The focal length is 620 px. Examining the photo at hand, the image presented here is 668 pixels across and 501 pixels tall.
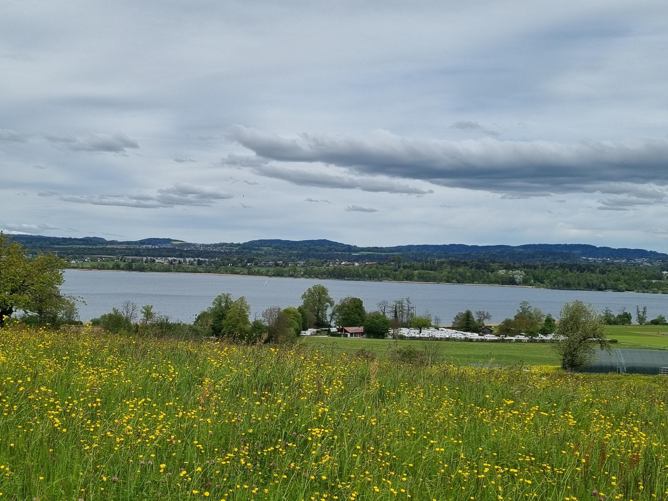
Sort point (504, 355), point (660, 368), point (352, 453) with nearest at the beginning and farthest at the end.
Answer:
point (352, 453) < point (660, 368) < point (504, 355)

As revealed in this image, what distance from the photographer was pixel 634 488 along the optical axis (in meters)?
6.28

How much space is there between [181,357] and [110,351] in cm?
140

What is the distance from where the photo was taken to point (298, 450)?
6189 millimetres

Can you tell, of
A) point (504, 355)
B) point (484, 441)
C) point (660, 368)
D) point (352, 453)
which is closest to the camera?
point (352, 453)

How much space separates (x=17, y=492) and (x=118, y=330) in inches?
510

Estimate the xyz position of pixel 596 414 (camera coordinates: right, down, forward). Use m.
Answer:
(3.87, 2.43, 9.47)

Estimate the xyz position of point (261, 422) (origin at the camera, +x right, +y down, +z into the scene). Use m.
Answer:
(-0.76, 1.79, 6.41)

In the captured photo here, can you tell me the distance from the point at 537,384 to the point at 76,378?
8160 mm

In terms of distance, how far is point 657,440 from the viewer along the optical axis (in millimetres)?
8164

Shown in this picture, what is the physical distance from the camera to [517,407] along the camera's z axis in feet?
31.4

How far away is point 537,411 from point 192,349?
588 centimetres

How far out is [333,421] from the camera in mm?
6836

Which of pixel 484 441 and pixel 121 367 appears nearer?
pixel 484 441

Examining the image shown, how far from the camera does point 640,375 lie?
4049 cm

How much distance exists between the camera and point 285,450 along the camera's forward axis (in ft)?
19.9

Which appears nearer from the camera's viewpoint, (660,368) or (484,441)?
(484,441)

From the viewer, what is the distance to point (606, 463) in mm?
6785

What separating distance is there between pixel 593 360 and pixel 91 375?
2223 inches

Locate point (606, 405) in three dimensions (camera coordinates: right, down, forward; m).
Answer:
(4.51, 2.59, 10.67)

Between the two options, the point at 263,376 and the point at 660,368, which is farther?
the point at 660,368

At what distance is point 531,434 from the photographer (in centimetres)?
747

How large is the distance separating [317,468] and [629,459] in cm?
350
